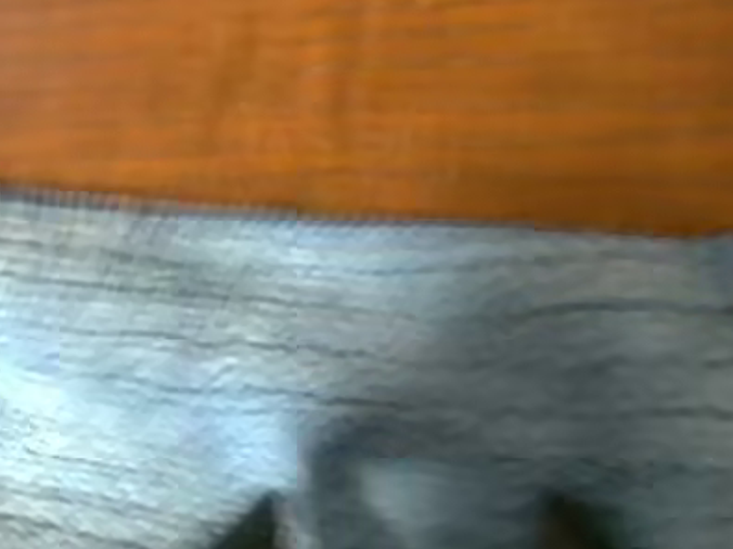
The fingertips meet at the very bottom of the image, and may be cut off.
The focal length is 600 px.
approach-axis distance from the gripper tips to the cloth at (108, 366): 2.8 cm
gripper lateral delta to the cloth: Left 5.7 cm
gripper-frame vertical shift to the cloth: Up 1.5 cm
